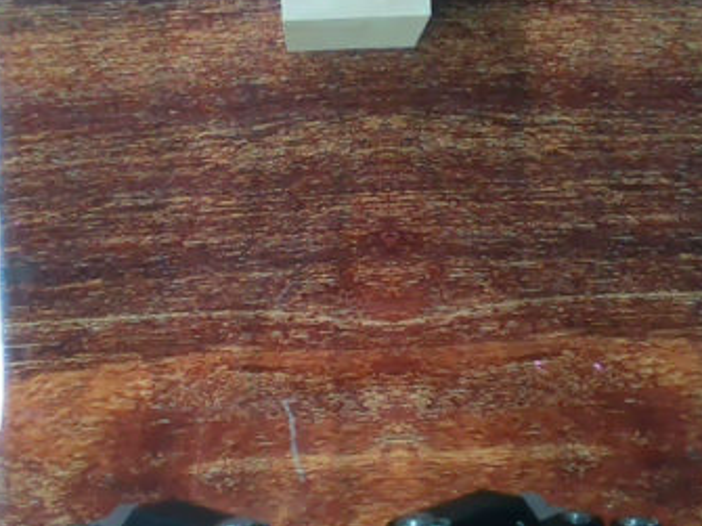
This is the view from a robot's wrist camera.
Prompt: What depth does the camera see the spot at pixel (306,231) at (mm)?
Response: 426 mm

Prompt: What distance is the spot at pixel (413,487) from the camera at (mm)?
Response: 431 mm

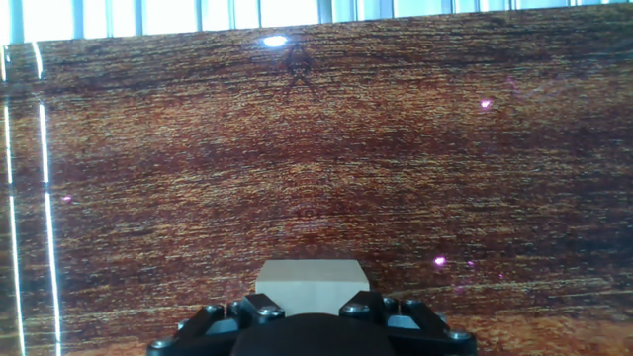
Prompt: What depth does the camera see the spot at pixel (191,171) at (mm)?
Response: 287 mm

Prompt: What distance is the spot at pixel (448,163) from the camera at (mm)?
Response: 287 mm

